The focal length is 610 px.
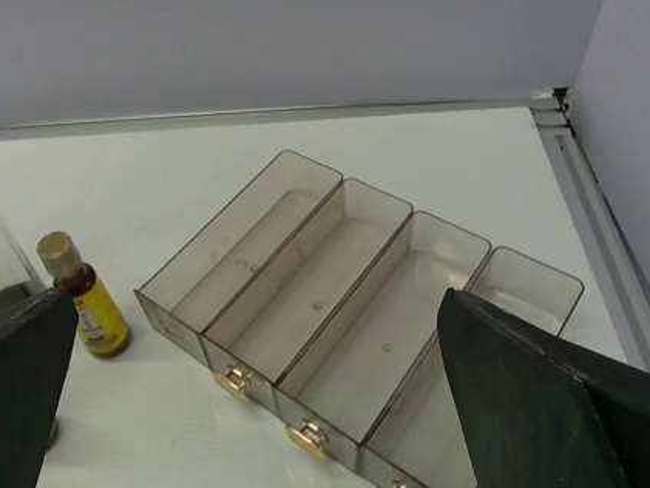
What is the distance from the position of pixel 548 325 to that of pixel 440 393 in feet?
0.395

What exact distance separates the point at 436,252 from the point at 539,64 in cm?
30.6

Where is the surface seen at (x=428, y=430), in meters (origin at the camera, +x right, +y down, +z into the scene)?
(0.082, 0.150, 0.513)

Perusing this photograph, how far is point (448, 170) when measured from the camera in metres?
0.695

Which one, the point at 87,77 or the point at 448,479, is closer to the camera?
the point at 448,479

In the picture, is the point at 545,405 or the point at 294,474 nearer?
the point at 545,405

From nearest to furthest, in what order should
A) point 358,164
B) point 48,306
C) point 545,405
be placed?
point 545,405, point 48,306, point 358,164

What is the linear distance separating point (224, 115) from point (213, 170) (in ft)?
0.360

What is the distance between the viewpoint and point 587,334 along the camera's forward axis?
0.566m

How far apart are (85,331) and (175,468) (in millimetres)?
140

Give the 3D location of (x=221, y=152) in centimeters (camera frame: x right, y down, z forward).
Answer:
(-12.7, -11.2, 73.0)

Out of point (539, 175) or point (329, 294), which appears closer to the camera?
point (329, 294)

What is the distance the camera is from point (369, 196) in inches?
24.13

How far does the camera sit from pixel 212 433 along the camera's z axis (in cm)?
51.6

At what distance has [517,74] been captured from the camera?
30.13 inches

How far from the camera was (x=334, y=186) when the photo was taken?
613mm

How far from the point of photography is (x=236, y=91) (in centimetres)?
76.6

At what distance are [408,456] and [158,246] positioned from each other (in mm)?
327

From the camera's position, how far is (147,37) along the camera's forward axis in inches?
27.33

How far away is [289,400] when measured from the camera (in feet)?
1.547

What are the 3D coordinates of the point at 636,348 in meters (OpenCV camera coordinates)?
(0.274, 0.091, 0.576)

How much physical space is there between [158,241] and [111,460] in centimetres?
23.6

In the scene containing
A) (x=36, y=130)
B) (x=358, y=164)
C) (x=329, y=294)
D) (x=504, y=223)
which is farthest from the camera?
(x=36, y=130)
